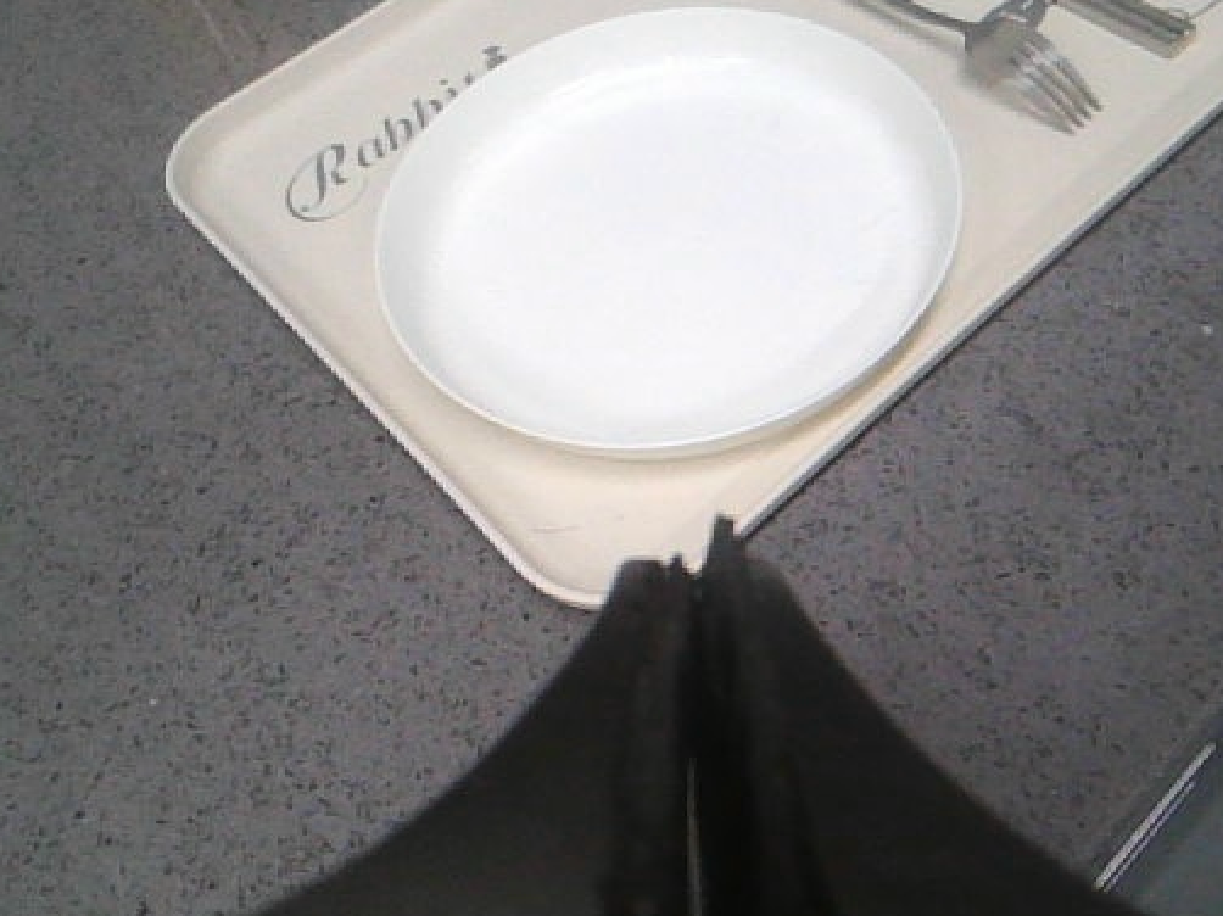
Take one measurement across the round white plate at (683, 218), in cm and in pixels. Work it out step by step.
Real size ≈ 18.0 cm
Opposite edges: (381, 280), (958, 184)
Size in pixels = √((958 - 381)² + (280 - 184)²) = 585 px
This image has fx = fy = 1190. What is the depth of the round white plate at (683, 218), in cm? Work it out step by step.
Distance from the camera = focal length × real size / size in pixels = 1190 × 18.0 / 585 = 36.6 cm
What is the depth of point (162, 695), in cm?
32.0
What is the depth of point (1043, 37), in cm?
41.6
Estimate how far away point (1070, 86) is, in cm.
40.6
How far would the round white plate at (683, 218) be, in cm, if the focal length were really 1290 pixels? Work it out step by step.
Distance from the camera = focal length × real size / size in pixels = 1290 × 18.0 / 585 = 39.7 cm
